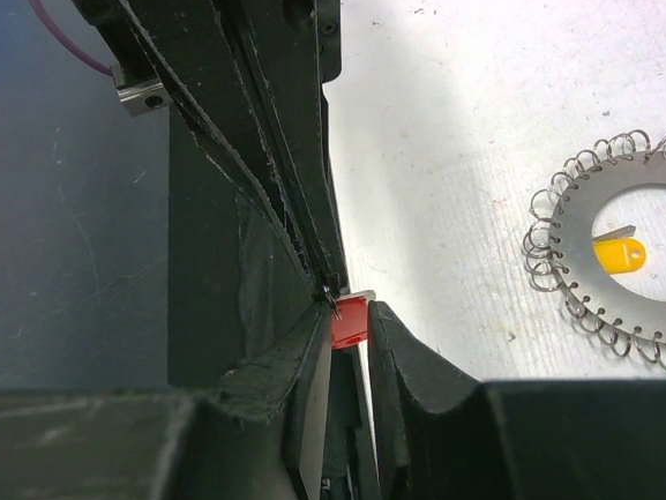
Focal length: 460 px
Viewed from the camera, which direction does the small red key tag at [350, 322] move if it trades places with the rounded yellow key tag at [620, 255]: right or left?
Right.
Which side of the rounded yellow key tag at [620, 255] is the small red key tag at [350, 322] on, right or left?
Left.
